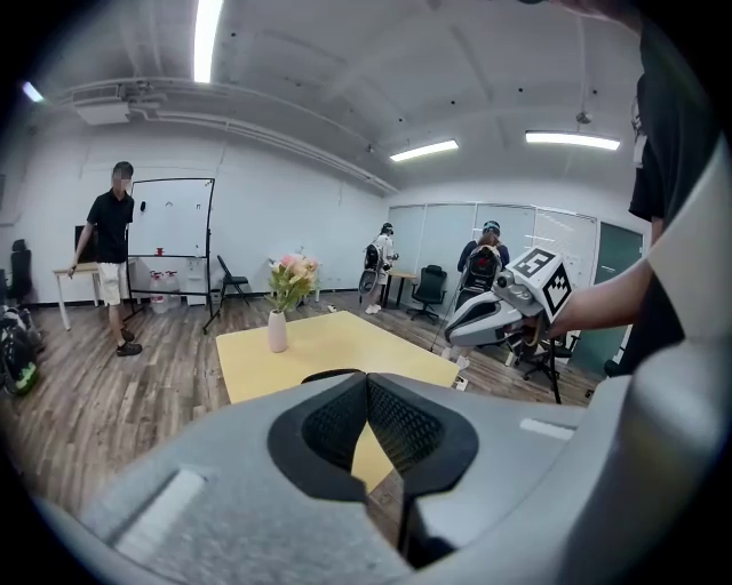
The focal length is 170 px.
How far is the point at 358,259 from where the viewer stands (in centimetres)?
441.0

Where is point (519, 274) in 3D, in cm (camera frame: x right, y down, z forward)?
(21.3, -2.2, 19.2)

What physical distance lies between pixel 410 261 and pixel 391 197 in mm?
1923

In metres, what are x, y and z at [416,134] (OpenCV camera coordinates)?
(0.993, -3.049, 2.600)

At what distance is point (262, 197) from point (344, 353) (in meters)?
3.420

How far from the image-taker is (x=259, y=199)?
2657 millimetres

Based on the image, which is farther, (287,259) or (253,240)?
(253,240)

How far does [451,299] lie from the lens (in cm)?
331.9

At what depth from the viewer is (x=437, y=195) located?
11.414 ft

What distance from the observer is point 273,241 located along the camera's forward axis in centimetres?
303.1

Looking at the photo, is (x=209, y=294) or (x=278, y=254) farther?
(x=278, y=254)

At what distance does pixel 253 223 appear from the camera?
106.49 inches

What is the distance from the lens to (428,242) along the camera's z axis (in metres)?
3.693

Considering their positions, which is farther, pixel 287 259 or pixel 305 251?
pixel 305 251

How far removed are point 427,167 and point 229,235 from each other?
14.850ft

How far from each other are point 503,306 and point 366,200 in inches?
182.25

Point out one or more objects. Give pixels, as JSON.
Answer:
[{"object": "whiteboard", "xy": [172, 235]}]

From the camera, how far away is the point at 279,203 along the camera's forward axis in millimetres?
2922
